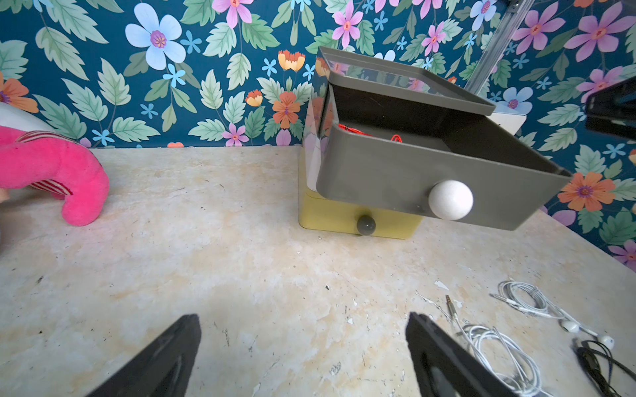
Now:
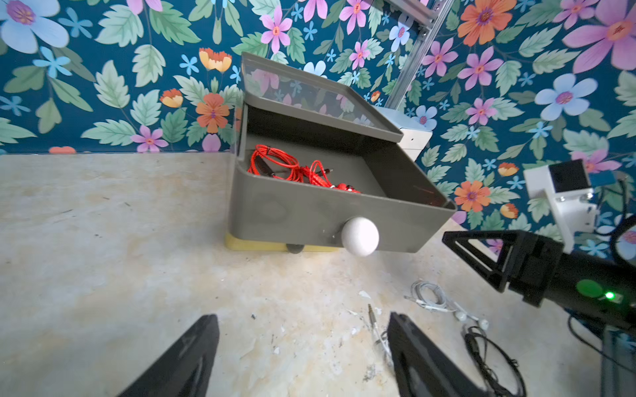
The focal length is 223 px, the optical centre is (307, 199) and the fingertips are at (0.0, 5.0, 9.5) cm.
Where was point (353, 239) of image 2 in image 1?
[445, 199]
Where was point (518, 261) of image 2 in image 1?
out of view
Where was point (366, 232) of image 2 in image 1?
[460, 193]
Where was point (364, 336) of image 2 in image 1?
[443, 325]
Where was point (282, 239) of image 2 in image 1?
[368, 200]
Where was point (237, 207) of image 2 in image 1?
[330, 163]
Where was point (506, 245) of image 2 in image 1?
out of view
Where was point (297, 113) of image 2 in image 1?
[379, 89]
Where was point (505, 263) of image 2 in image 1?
out of view
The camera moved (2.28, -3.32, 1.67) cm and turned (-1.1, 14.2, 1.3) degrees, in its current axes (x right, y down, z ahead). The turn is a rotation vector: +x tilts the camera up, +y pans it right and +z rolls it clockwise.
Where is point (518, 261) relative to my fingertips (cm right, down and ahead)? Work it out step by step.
Same point in image 1: out of view, so can't triangulate
Depth ≈ 22.2 cm
Right of the camera ≈ 21.2 cm
Down from the camera ≈ 5.7 cm
From the fingertips = (right, down, depth) - fingertips = (21.2, 5.7, 22.2) - (0.0, 5.0, 9.5) = (21.2, 0.7, 12.7) cm
Is that point where the fingertips would close? no
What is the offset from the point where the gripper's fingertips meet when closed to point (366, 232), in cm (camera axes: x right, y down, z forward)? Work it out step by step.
Same point in image 1: (460, 193)
Lens distortion: small
Corrected for the turn = (460, 193) rotated by (1.1, -14.2, -1.3) degrees = (389, 187)
Parallax in y = 187 - 232 = -45 px
Pixels from centre = 187 - 199 = -12 px
Depth = (focal length · move down - pixels from centre · move ahead) / parallax = (223 · (-3.32) - (-12) · 1.67) / (-45) = (-740.36 - (-20.04)) / (-45) = -720.32 / (-45) = 16.0 cm
Right of the camera ≈ 4.2 cm
Down from the camera ≈ 2.2 cm
From the fingertips = (right, down, depth) - fingertips = (4.2, 2.2, 16.0) - (0.0, 5.0, 9.5) = (4.2, -2.8, 6.5) cm
Is that point where the fingertips would close? no
